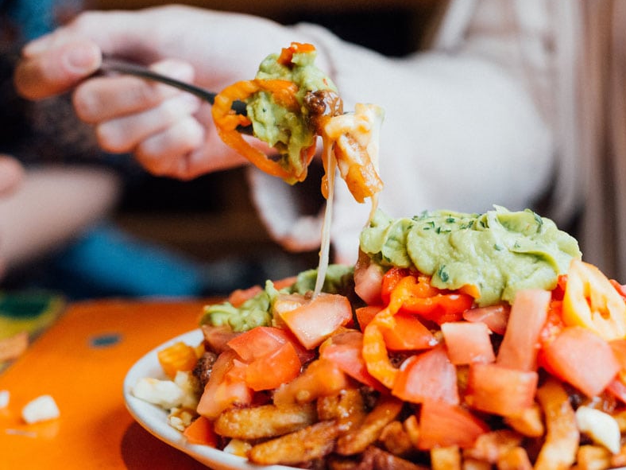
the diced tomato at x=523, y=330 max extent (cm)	2.9
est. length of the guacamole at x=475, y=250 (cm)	8.3
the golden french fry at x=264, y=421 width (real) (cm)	1.1
